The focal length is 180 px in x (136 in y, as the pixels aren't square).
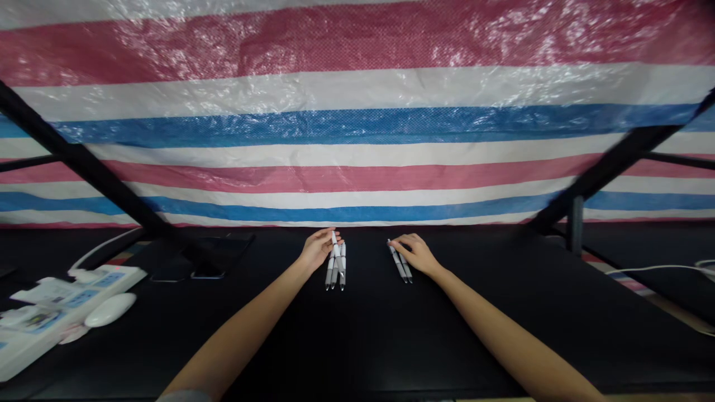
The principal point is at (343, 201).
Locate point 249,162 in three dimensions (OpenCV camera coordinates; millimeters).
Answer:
(-194, -107, 364)

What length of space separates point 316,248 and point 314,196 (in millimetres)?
153

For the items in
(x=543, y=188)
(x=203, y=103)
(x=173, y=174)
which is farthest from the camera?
(x=543, y=188)

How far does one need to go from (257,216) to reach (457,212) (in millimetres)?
519

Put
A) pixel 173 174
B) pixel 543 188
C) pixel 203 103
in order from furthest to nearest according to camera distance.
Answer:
pixel 543 188 → pixel 173 174 → pixel 203 103

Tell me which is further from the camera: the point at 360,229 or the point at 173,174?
the point at 360,229

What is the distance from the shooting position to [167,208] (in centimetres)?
49.7

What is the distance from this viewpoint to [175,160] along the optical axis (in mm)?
356

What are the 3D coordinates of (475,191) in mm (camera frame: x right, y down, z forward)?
(306, -32, 408)

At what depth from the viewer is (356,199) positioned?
15.68 inches

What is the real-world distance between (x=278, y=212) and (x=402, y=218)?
12.44 inches

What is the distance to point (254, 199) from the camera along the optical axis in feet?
1.317

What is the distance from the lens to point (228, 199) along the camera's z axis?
409 mm

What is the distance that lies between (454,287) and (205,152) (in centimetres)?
59.3

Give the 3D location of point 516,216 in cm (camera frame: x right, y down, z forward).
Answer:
(50.9, 5.7, 51.8)

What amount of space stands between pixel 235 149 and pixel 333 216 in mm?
285

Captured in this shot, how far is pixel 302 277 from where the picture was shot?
35.2cm

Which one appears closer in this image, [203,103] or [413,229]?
[203,103]

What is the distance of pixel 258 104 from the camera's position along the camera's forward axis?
0.269 metres

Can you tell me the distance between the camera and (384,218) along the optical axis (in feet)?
1.490

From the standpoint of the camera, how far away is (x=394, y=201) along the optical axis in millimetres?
404

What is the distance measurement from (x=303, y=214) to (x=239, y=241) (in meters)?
0.214

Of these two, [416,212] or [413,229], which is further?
[413,229]
